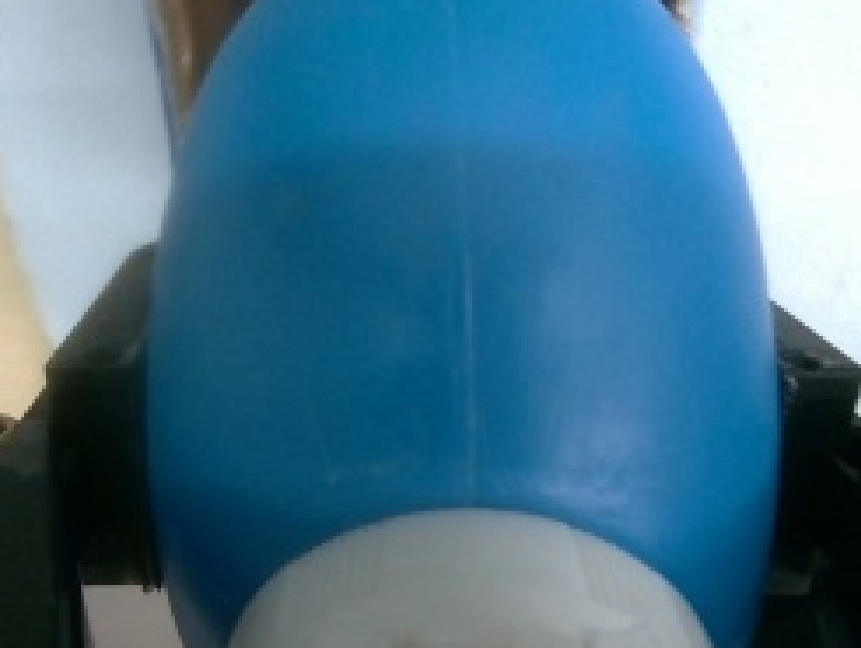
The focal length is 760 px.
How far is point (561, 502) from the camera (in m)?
0.061
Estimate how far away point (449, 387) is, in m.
0.063
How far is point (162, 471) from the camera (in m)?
0.072
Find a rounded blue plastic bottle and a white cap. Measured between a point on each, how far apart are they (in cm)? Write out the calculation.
Rounded blue plastic bottle: at (467, 324), depth ≈ 6.4 cm
White cap: at (460, 597), depth ≈ 5.4 cm
Difference across the image ≈ 1.9 cm
Depth difference = 6.4 - 5.4 = 1.0 cm
Distance = √(difference across the image² + depth difference²) = √(1.9² + 1.0²) = 2.1 cm
